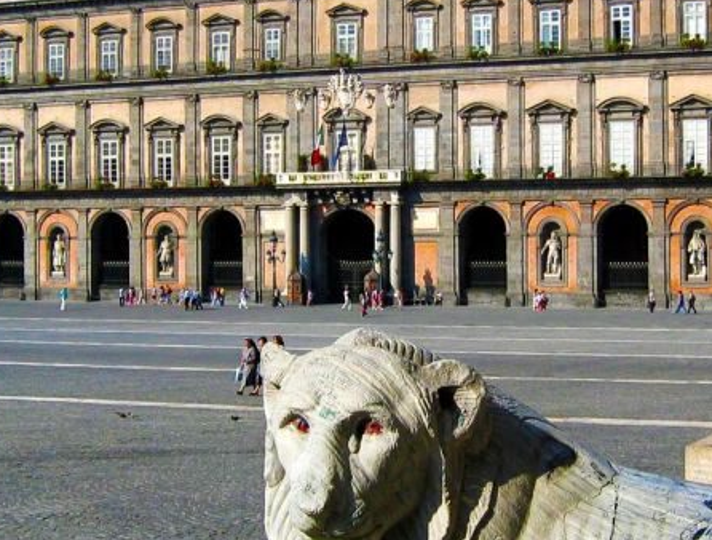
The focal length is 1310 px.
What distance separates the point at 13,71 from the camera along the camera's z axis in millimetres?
61108

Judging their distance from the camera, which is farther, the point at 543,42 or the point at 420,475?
the point at 543,42

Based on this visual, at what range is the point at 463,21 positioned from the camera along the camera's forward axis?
2071 inches

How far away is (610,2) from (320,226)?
1493 cm

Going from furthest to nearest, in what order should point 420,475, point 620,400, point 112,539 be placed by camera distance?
point 620,400 > point 112,539 > point 420,475

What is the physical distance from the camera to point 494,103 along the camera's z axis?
52179 millimetres

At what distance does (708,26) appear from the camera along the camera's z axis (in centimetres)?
4901

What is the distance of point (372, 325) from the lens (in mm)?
38929

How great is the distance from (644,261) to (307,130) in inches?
589

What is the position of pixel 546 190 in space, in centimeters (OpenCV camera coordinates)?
(749, -310, 5107)

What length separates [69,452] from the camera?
1340cm

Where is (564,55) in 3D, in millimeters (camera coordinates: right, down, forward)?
(8186, -8450, 50943)

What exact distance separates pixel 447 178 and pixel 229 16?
1223cm

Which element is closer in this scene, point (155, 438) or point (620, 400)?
point (155, 438)

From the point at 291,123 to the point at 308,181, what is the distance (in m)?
3.00

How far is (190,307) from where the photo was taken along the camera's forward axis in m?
52.1

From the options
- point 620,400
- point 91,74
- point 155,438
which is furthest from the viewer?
point 91,74

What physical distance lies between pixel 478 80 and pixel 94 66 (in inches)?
709

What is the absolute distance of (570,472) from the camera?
11.4 ft

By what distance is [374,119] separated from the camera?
53815 millimetres

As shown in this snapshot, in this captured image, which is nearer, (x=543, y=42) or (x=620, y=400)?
(x=620, y=400)

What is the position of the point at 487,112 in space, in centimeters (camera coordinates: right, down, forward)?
(528, -631, 5224)

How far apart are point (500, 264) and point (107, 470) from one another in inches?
1640
